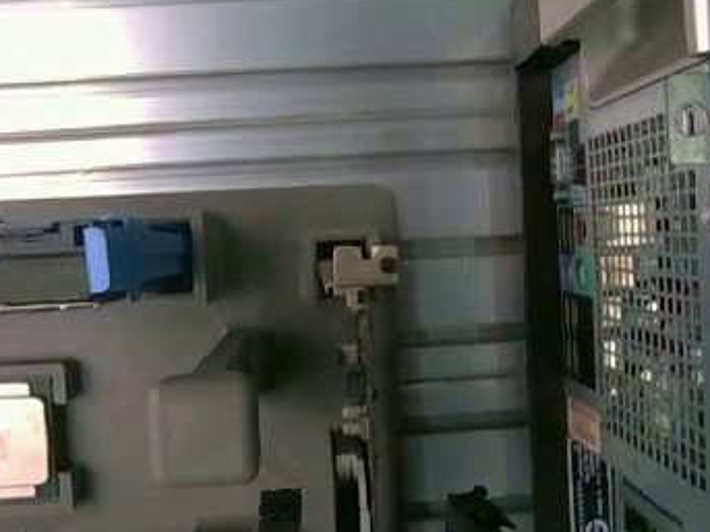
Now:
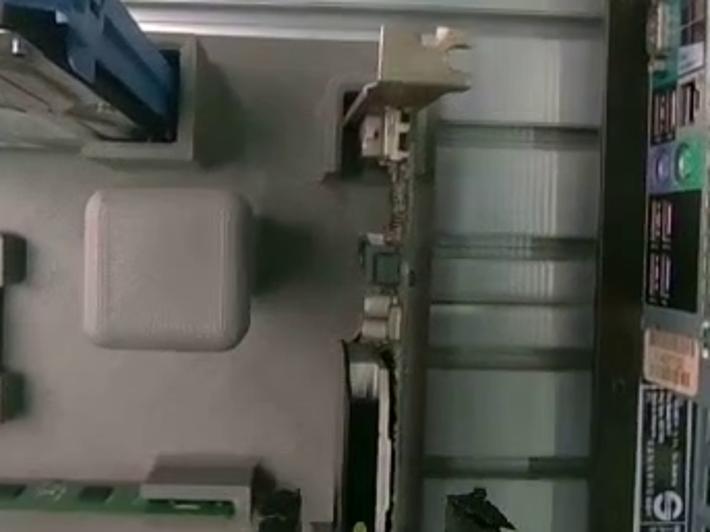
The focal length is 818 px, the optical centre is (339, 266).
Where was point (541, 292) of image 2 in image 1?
[487, 368]
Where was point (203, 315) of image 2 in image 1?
[232, 462]
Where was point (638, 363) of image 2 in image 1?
[564, 421]
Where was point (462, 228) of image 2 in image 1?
[421, 323]
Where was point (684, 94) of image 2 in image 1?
[578, 220]
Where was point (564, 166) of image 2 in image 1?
[497, 268]
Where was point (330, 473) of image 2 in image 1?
[330, 525]
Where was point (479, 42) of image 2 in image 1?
[422, 176]
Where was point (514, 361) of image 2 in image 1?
[469, 424]
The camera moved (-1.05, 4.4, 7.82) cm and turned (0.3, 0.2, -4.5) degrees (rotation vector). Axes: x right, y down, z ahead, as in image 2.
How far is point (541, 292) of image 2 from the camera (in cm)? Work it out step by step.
Match in image 1: (487, 368)
Lens distortion: small
Corrected for the turn = (487, 368) rotated by (-0.3, -0.2, 4.5) degrees = (476, 383)
Shift in y = 383 - 292 = 91 px
Pixels from centre = 383 - 266 = 117 px
Depth = (focal length * move down - pixels from centre * move ahead) / shift = (818 * 4.4 - 117 * 7.82) / 91 = (3599.2 - 914.94) / 91 = 2684.26 / 91 = 29.5 cm
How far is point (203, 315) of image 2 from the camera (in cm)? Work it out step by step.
Match in image 1: (232, 462)
Lens distortion: small
Corrected for the turn = (232, 462) rotated by (-0.3, -0.2, 4.5) degrees = (214, 457)
Shift in y = 457 - 315 = 142 px
Pixels from centre = 457 - 266 = 191 px
Depth = (focal length * move down - pixels from centre * move ahead) / shift = (818 * 4.4 - 191 * 7.82) / 142 = (3599.2 - 1493.62) / 142 = 2105.58 / 142 = 14.8 cm
